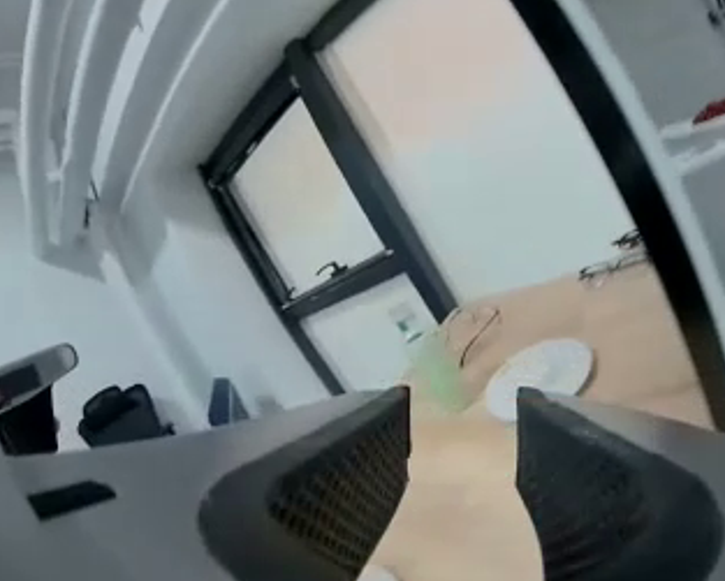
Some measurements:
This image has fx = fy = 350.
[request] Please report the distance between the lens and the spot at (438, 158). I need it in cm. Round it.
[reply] 103 centimeters.
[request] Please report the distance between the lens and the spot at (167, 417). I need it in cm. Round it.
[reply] 219 centimeters.
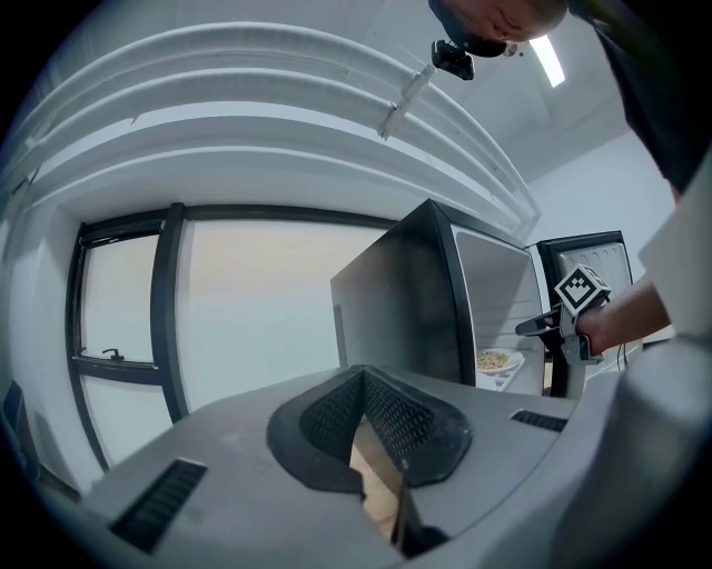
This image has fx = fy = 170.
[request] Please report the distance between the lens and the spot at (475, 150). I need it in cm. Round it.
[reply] 82 centimeters.
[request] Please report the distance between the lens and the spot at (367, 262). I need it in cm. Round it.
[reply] 25 centimeters.
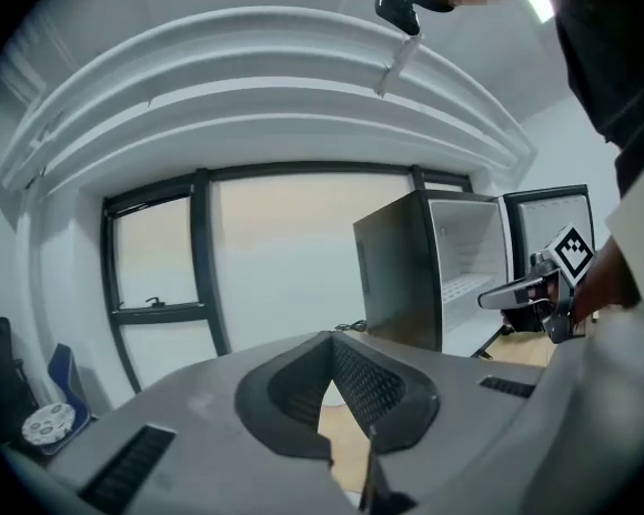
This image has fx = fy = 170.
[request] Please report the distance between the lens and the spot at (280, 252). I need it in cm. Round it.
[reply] 103 centimeters.
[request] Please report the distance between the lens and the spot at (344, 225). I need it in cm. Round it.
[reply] 113 centimeters.
